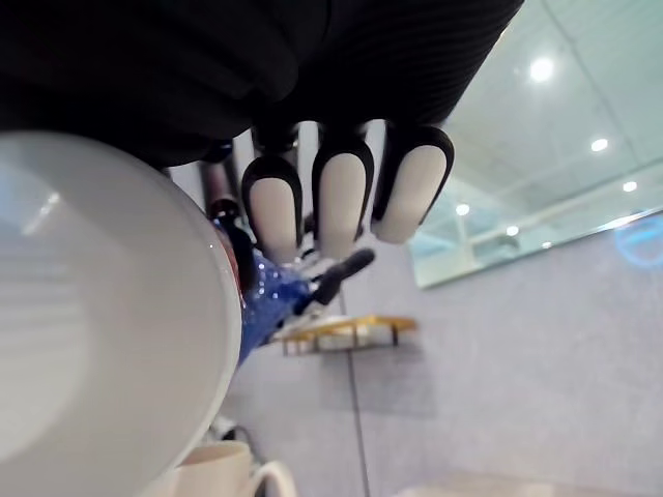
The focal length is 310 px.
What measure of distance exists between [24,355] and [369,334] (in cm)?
56.1

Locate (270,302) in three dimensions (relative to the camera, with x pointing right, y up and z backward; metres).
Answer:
(-0.028, -0.024, -0.170)

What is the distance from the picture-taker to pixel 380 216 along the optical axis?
99 mm

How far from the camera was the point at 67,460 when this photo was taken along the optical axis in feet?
0.221

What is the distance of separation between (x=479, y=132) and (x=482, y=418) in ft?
1.501

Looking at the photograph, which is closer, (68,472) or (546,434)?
(68,472)

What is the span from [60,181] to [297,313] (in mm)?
169

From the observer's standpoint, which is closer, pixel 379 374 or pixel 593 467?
pixel 593 467

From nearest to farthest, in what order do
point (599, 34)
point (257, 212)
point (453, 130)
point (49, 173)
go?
point (49, 173) → point (257, 212) → point (599, 34) → point (453, 130)

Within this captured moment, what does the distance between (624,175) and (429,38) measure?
18.14 inches

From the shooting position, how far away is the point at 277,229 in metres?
0.091

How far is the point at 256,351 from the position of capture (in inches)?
43.90

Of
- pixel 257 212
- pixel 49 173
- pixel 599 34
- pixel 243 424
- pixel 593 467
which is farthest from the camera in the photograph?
pixel 243 424

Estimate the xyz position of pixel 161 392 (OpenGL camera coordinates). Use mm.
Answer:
(-32, -26, -61)

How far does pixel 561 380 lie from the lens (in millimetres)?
387

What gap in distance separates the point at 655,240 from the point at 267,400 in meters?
0.972

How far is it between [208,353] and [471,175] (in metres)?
0.563

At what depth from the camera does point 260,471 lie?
0.751 ft

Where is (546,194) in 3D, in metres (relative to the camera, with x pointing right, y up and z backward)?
(0.310, 0.090, -0.433)

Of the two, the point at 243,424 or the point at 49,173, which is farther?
the point at 243,424

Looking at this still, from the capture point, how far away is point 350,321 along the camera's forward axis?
608mm

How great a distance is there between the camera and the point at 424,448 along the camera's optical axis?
1.726 feet

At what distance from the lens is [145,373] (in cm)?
6.0
